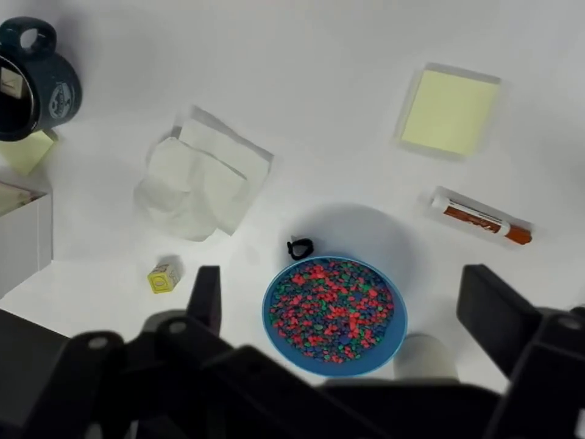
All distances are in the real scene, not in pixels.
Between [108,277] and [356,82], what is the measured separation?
18.30 inches

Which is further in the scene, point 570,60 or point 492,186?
point 492,186

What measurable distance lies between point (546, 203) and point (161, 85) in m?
0.474

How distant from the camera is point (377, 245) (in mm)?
585

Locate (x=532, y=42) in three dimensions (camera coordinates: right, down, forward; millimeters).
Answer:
(240, -178, 470)

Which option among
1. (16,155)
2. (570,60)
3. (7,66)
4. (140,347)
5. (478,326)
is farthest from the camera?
(16,155)

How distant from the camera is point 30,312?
0.738 m

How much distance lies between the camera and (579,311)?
57.2 cm

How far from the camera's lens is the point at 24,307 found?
2.411 feet

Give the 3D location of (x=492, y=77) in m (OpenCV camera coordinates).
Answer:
(0.208, -0.149, 0.487)

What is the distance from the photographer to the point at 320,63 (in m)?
0.507

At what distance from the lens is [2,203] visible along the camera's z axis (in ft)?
1.803

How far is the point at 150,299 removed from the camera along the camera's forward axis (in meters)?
0.682

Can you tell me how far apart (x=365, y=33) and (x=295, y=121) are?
12.2cm

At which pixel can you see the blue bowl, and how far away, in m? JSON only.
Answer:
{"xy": [378, 353], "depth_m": 0.594}

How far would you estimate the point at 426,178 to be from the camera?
1.775 ft

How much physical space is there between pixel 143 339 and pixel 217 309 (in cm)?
2.7

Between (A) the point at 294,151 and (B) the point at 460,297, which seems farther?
(A) the point at 294,151
